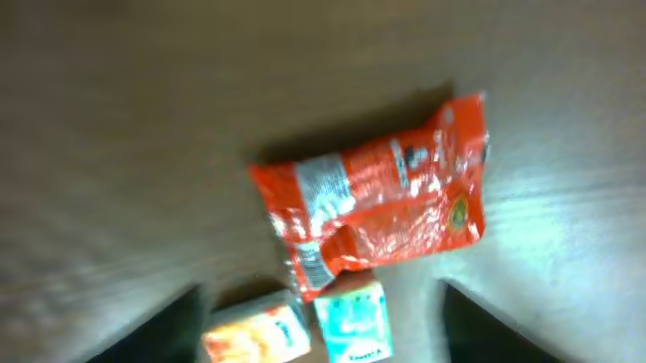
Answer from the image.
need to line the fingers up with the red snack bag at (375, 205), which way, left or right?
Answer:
From what I can see, right.
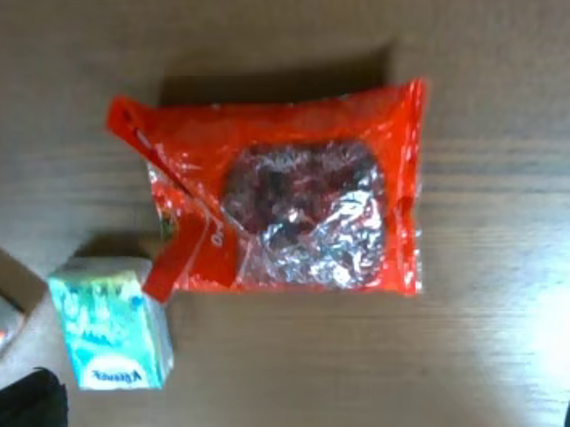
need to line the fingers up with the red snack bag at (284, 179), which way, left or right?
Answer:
From what I can see, left.
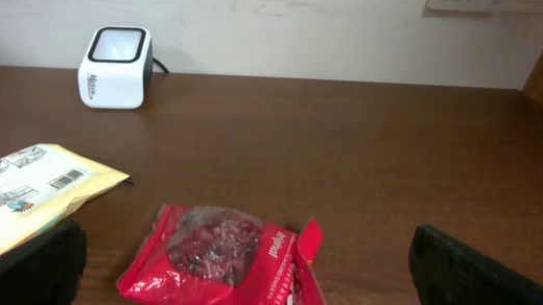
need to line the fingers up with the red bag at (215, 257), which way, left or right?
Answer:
From what I can see, left.
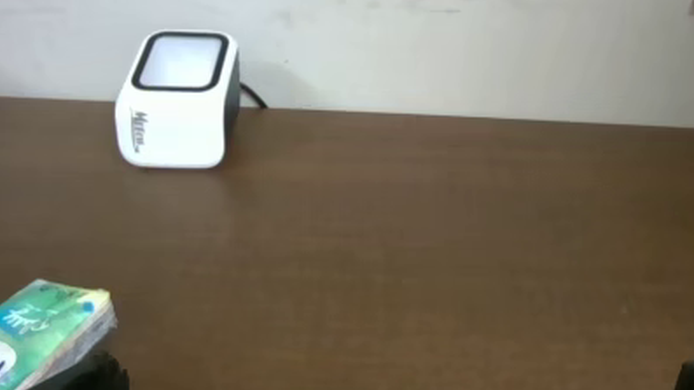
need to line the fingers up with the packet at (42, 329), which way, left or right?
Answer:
From what I can see, left.
